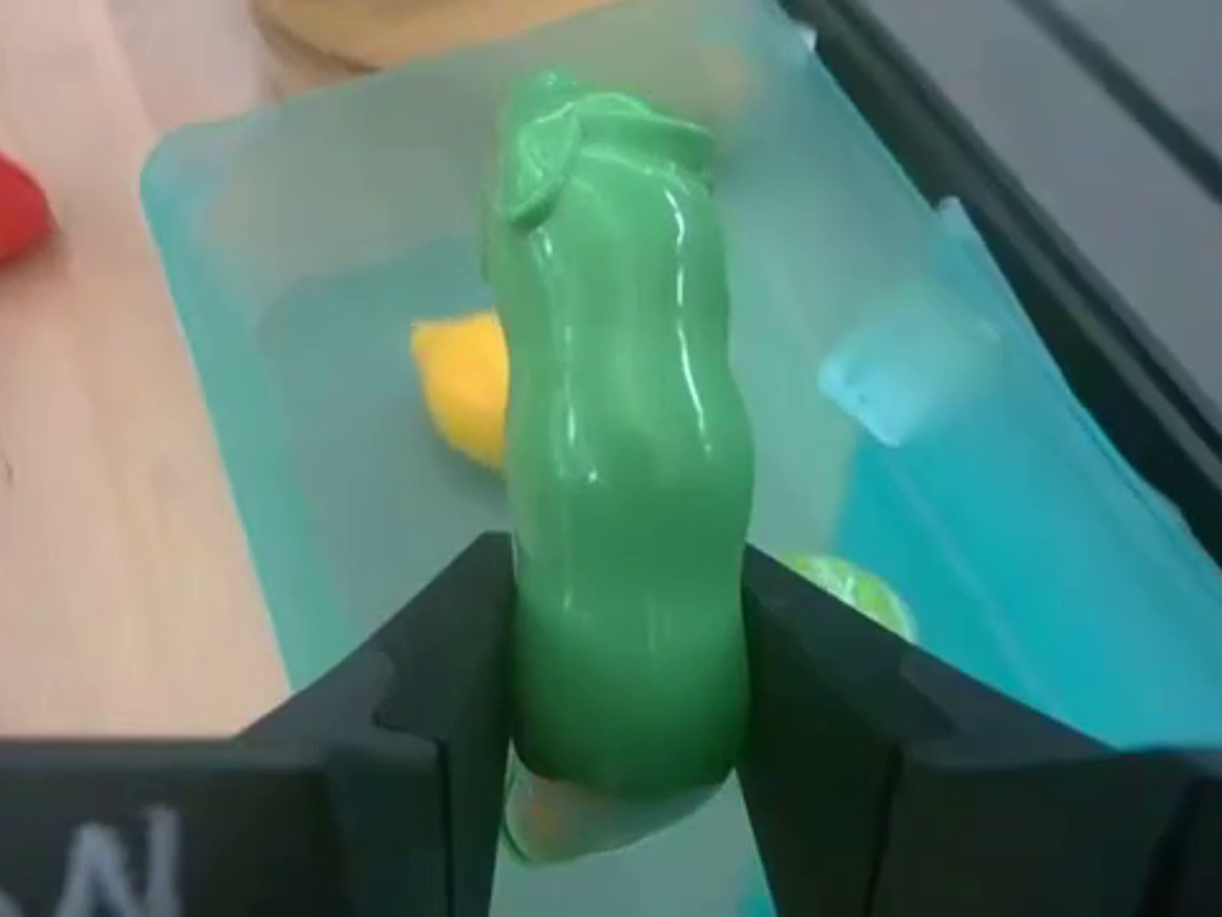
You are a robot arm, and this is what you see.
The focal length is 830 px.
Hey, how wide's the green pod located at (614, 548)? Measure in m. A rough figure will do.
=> My estimate is 0.03 m.
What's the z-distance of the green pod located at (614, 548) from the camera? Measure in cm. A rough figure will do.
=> Depth: 8 cm.
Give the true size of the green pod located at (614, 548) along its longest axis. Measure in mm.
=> I'd put the green pod located at (614, 548) at 85 mm.
